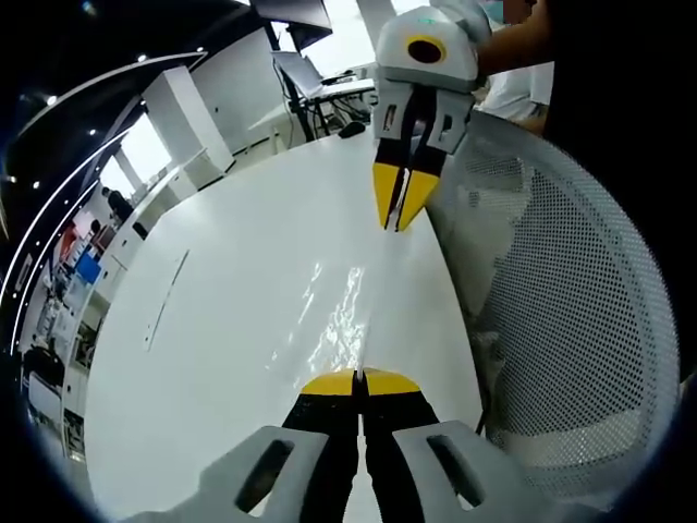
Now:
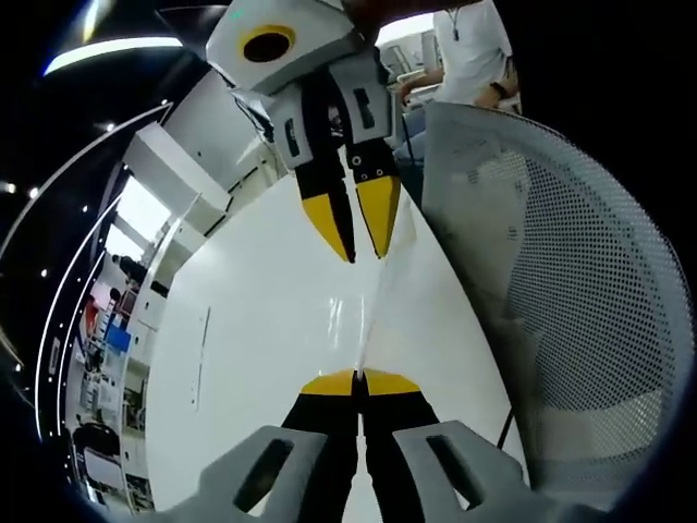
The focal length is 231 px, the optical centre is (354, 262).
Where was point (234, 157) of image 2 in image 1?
[248, 122]
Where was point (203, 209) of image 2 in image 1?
[203, 164]
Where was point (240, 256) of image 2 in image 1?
[232, 209]
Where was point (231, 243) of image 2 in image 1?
[226, 198]
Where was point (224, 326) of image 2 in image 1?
[198, 271]
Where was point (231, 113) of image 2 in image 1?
[260, 78]
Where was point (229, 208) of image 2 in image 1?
[229, 170]
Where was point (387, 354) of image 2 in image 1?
[361, 326]
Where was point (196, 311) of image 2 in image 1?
[173, 253]
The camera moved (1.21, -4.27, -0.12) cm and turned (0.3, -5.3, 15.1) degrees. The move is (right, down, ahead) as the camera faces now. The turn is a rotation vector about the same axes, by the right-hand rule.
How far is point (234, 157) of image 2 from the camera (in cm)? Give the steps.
Match in image 1: (248, 122)
Lens distortion: too large to triangulate
Estimated depth ≈ 401.9 cm
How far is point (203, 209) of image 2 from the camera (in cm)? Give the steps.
Match in image 1: (203, 164)
Lens distortion: too large to triangulate
Estimated depth ≈ 346.7 cm
